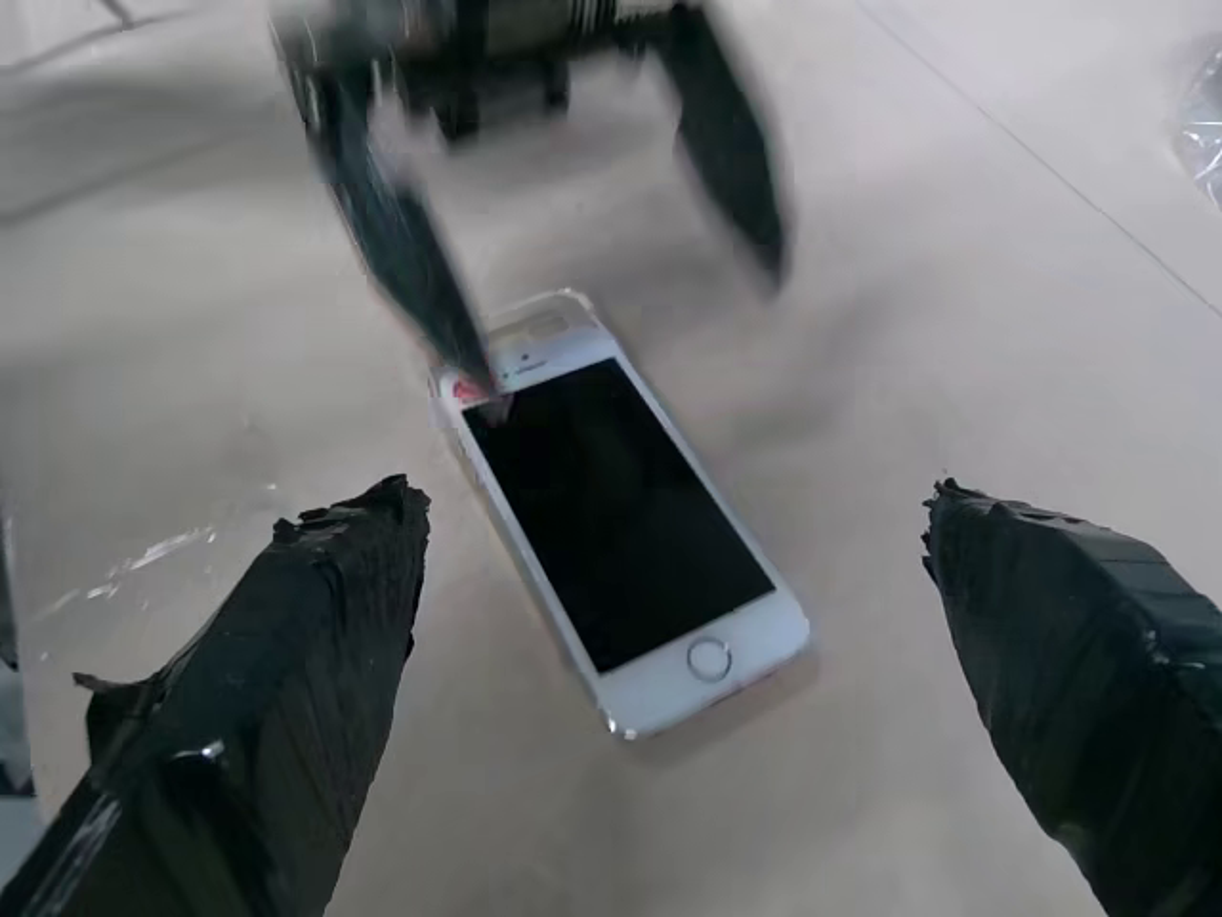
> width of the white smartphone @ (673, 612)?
58 mm
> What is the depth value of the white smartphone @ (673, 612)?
194 mm
